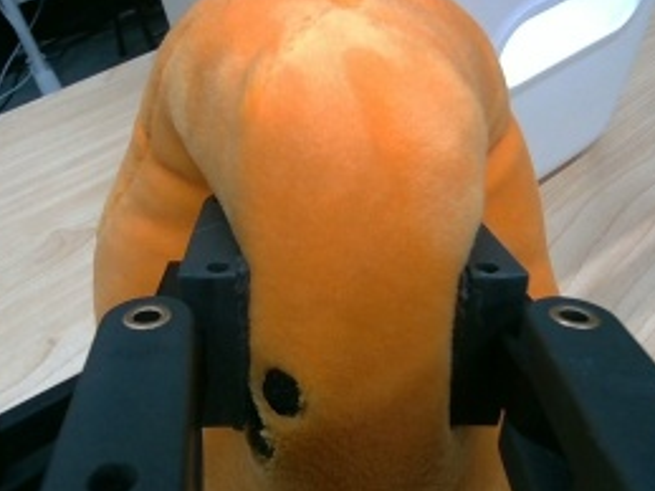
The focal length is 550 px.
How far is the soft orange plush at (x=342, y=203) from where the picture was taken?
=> ~77 mm
